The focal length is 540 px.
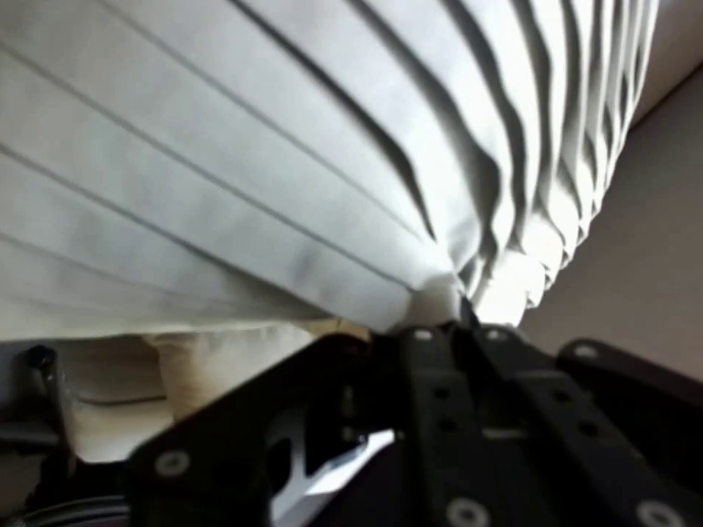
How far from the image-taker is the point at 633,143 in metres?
0.580

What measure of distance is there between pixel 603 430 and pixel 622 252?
586mm

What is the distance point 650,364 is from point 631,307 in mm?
561

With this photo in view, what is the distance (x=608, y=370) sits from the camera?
4.58 inches

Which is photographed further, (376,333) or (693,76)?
(693,76)

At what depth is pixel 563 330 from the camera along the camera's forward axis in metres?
0.700

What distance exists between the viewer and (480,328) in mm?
135

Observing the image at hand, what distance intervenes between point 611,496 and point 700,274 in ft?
1.889

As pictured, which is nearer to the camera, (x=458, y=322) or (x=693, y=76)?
(x=458, y=322)

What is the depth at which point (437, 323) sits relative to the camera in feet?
0.466

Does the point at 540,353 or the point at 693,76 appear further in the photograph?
the point at 693,76

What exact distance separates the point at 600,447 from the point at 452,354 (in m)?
0.045

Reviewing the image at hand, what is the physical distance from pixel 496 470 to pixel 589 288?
0.637 meters

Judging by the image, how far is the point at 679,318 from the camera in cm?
58.2

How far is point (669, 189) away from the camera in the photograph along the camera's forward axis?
0.563 metres

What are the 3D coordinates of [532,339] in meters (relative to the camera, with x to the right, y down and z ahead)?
(0.244, 0.103, 0.745)

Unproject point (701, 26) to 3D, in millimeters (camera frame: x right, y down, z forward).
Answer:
(308, -209, 491)

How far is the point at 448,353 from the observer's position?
0.123 meters

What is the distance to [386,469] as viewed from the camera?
89mm

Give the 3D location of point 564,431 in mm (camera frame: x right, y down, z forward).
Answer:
(35, 27, 90)

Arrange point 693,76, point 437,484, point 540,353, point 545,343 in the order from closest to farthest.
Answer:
point 437,484 < point 540,353 < point 693,76 < point 545,343

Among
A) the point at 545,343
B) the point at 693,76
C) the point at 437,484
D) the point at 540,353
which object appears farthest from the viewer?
the point at 545,343
